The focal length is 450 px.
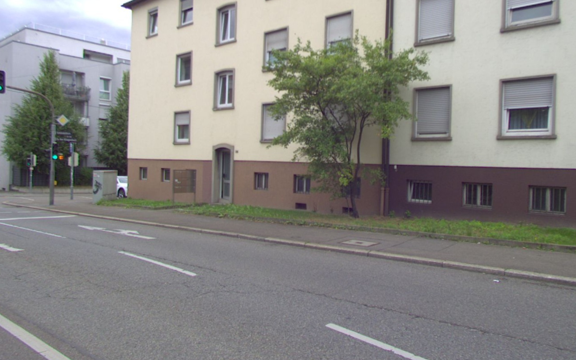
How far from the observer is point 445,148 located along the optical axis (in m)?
13.3

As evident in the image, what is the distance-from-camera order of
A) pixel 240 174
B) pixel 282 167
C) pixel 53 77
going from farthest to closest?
pixel 53 77, pixel 240 174, pixel 282 167

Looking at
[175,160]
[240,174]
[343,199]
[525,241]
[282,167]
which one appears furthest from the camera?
[175,160]

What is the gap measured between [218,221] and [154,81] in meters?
12.6

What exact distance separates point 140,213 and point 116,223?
8.90 feet

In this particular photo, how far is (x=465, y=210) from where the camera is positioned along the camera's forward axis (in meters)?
12.9

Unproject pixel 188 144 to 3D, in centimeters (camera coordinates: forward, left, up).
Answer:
(2204, 489, 172)

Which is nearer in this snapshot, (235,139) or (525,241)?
(525,241)

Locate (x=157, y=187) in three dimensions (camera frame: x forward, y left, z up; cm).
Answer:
(2409, 698, -40)

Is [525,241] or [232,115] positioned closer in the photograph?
[525,241]

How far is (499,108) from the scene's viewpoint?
12.2 meters

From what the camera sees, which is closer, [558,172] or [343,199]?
[558,172]

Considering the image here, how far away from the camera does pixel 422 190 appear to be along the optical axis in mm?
14013

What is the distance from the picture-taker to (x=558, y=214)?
11.4 meters

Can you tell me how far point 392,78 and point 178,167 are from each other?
14077 mm

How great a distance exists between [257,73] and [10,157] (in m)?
27.2

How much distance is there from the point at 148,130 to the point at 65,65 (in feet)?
81.4

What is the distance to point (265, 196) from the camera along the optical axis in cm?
1856

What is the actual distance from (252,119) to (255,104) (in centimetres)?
61

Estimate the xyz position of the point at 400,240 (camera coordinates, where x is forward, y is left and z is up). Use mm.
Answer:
(10222, -2586, -1345)

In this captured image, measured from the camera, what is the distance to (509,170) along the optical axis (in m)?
12.1

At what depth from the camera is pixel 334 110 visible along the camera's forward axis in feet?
48.8

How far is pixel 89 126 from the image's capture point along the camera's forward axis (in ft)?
148
